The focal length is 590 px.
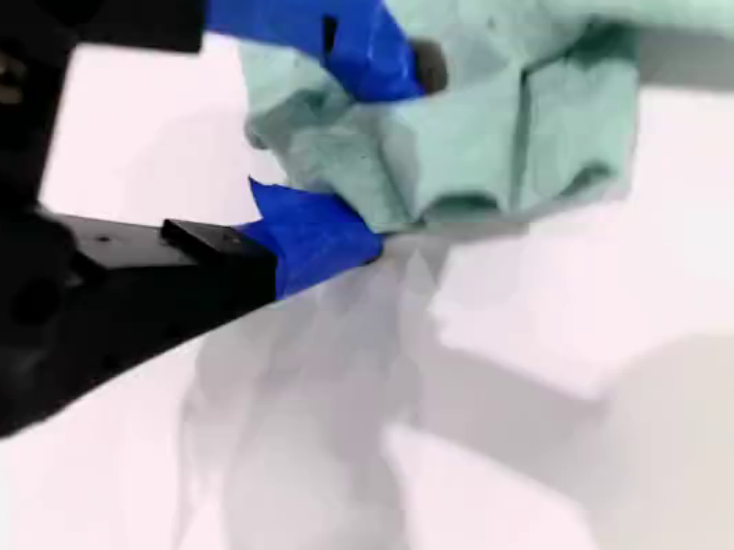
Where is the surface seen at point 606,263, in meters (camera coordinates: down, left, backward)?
(-0.002, -0.031, -0.076)

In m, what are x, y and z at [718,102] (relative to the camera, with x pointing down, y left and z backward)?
(-0.022, -0.041, -0.065)

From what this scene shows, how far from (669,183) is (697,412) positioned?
0.101 feet

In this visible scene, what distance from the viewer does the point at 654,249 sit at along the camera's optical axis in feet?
0.236

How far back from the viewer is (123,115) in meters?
0.156

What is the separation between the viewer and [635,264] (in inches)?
2.89

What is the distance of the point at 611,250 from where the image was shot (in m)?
0.075

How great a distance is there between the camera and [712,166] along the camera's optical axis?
0.219ft

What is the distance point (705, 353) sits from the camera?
68 mm

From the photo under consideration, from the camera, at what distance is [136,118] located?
0.152 meters

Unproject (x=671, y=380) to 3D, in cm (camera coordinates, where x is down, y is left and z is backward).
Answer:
(1.4, -3.7, -7.1)

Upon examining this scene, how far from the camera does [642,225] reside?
73mm

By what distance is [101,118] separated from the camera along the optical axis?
0.532 feet
